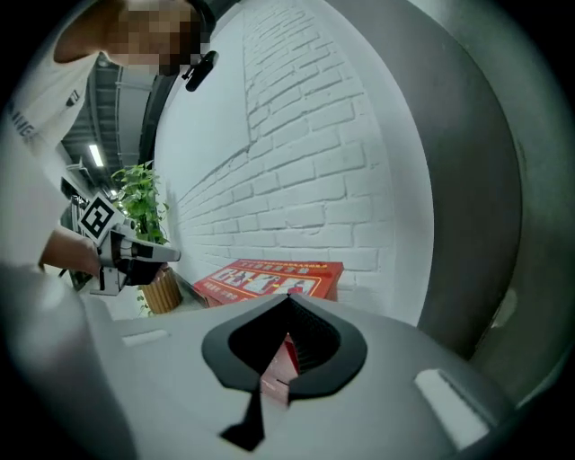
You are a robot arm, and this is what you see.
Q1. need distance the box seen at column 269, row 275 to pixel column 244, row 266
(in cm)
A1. 12.2

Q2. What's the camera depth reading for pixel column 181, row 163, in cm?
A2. 84.6

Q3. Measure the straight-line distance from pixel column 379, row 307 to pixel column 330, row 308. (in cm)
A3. 33.6

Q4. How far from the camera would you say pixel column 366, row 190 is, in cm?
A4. 27.1

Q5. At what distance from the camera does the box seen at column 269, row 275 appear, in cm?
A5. 29.3

